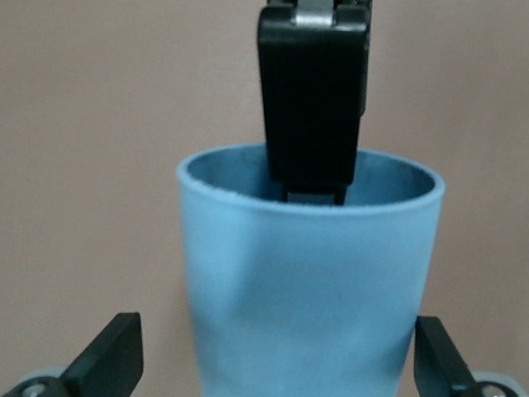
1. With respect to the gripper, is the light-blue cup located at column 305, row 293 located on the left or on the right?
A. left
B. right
B.
